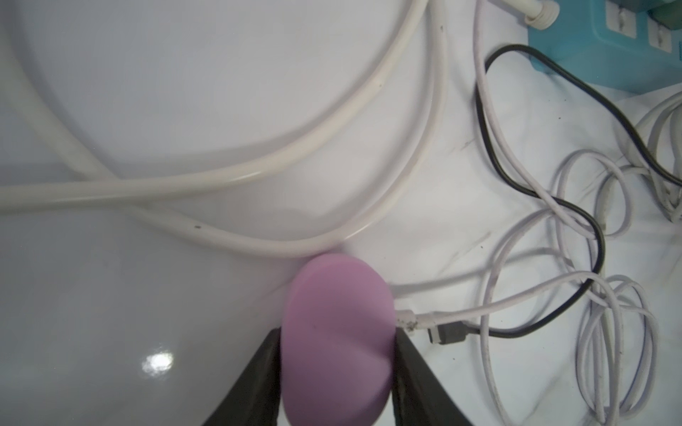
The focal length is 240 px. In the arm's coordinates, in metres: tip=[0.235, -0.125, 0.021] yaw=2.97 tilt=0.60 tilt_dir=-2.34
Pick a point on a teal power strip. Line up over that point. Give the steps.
Teal power strip: at (612, 46)
Spot straight below the gripper: (338, 342)
Error right in the image ≈ 0.162 m
Error up in the image ≈ 0.138 m
Image right, in the arm's axes = (cos(yaw), sin(yaw)) = (cos(2.97), sin(2.97)) = (-0.985, 0.171)
Image up, in the arm's axes = (-sin(yaw), cos(yaw)) = (-0.171, -0.985)
Move = error right · image right + error up · image up = 0.162 · (-0.985, 0.171) + 0.138 · (-0.171, -0.985) = (-0.183, -0.108) m
Goal = tip + move = (0.235, -0.125) + (-0.183, -0.108) = (0.052, -0.233) m
Distance to move = √((-0.183)² + (-0.108)²) = 0.212 m
Already lined up (within 0.02 m)? 0.212 ≥ 0.02, so no
